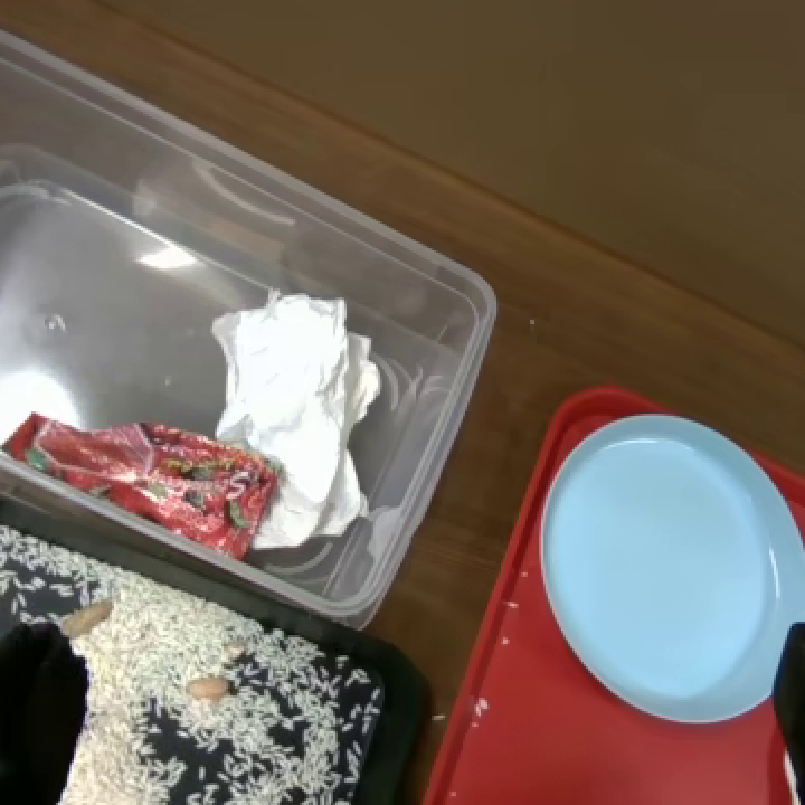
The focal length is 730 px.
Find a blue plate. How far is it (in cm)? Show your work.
Pixel: (676, 557)
Opposite edges: (612, 690), (732, 442)
Apparent size = sqrt((732 - 612)**2 + (690 - 442)**2) = 276 px
Physical size ~ 18.0 cm
Depth = focal length * physical size / apparent size = 730 * 18.0 / 276 = 47.6 cm
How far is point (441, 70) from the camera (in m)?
0.456
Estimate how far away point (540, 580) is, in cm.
43.6
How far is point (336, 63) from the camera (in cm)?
48.0
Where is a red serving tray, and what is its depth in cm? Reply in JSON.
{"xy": [546, 745], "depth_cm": 40.4}
